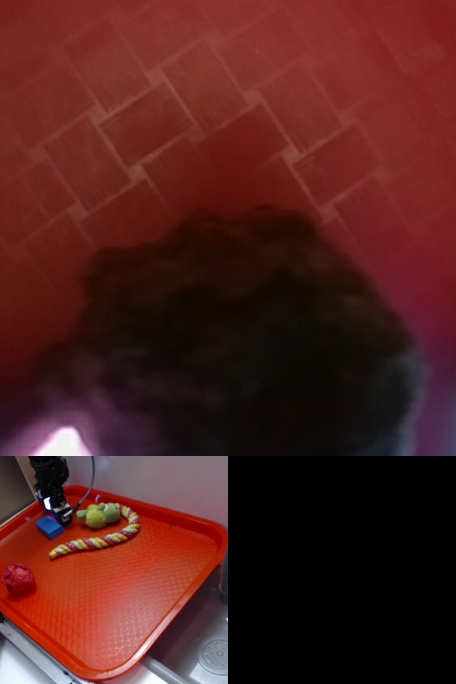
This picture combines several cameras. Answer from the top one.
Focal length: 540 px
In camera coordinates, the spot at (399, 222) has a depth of 6.9 cm.
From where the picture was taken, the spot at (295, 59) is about 6.8 cm away.
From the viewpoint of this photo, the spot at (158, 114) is 6.9 cm away.
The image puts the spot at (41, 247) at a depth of 6.9 cm.
